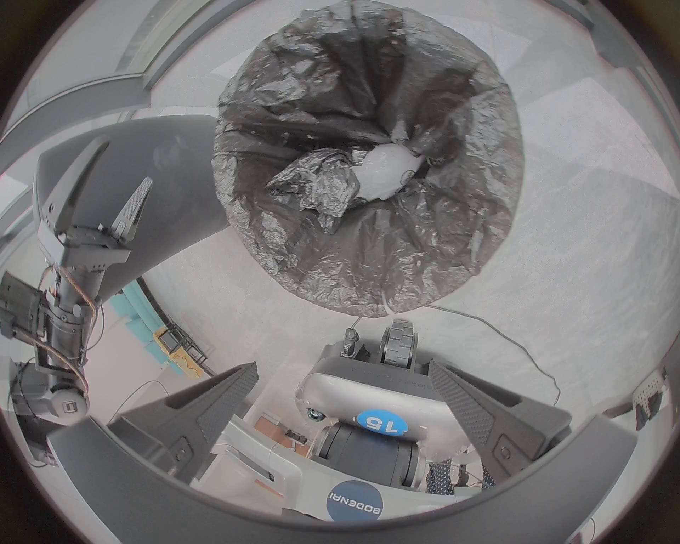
What's the z-distance of the point at (x=390, y=158) from the camera?
Answer:
Along the camera's viewing axis, the point at (x=390, y=158) is 189 mm out.
Work out how far the point at (x=372, y=174) is from the camera's viewpoint.
Answer:
From where the picture was taken, the point at (x=372, y=174) is about 200 mm away.
So how far away from us is the point at (x=357, y=339) in this picture?
Answer:
Measured from the camera, the point at (x=357, y=339) is 448 mm away.
Please tell me the depth of the point at (x=330, y=232) as seen from the camera.
Answer:
The camera is separated from the point at (x=330, y=232) by 222 mm.
Looking at this photo, what's the depth of the point at (x=407, y=164)?
Answer:
The camera sees the point at (x=407, y=164) at a depth of 194 mm.
What's the range from the camera to the point at (x=412, y=162)?
Answer:
The photo places the point at (x=412, y=162) at a depth of 195 mm.
